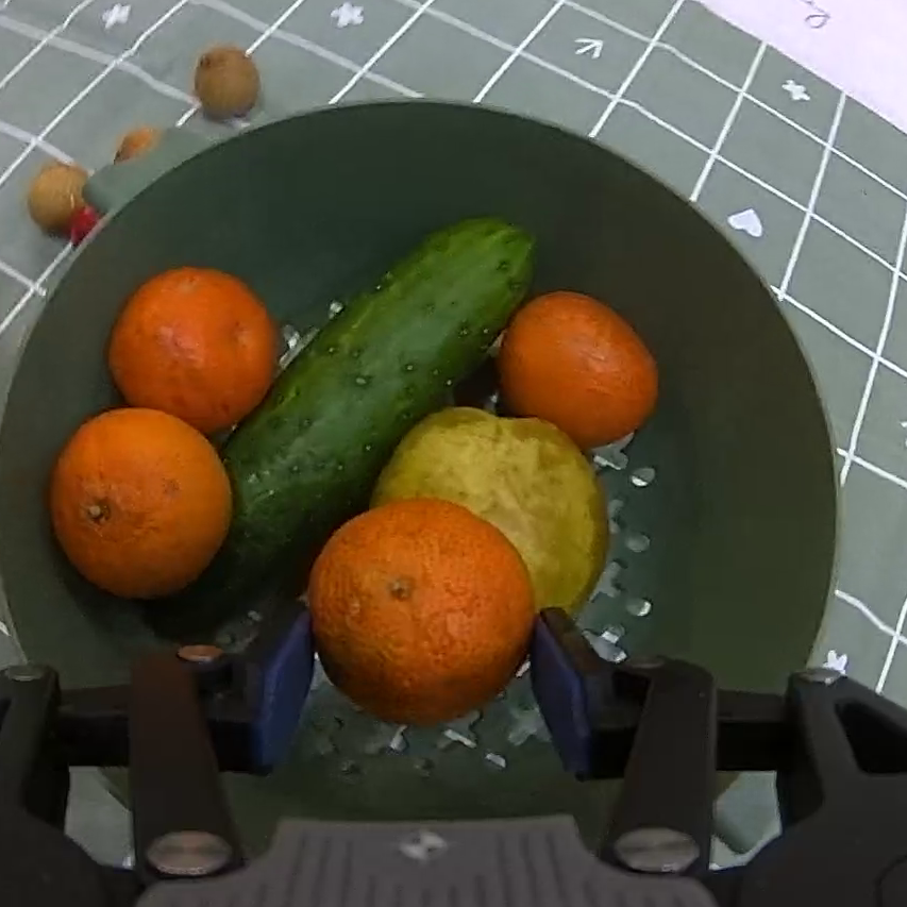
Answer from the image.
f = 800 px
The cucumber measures 3.5 cm across.
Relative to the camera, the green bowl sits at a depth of 21.3 cm.
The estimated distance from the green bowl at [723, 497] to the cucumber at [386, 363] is 10.0 cm.
